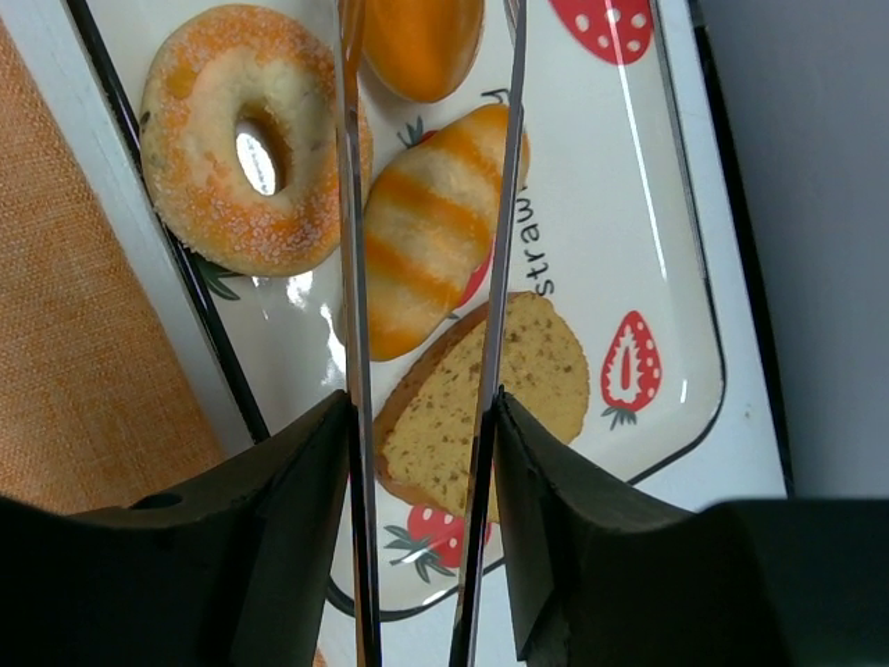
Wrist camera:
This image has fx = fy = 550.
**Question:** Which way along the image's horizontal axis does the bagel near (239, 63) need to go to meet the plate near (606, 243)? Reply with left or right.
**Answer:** right

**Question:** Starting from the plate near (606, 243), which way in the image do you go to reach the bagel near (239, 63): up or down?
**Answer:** up

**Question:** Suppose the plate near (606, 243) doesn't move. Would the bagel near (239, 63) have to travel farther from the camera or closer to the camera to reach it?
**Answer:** farther

